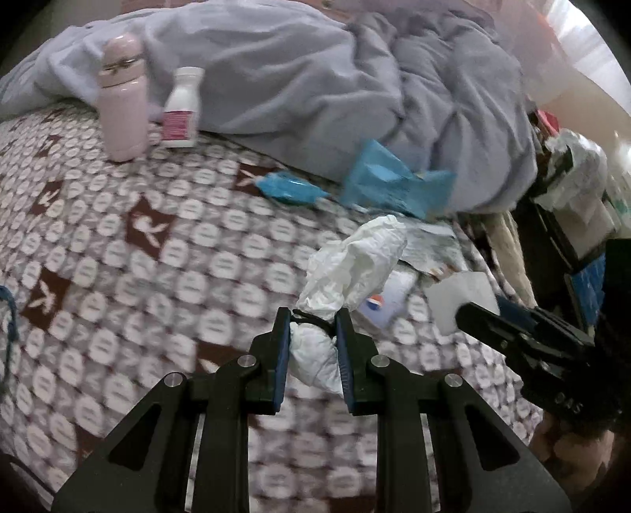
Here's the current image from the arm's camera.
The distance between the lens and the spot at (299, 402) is 156 millimeters.
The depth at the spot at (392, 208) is 273 millimeters.
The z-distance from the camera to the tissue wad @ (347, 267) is 106 millimeters.
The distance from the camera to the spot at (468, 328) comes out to 119 millimeters.
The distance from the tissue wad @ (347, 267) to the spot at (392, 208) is 195 millimeters.
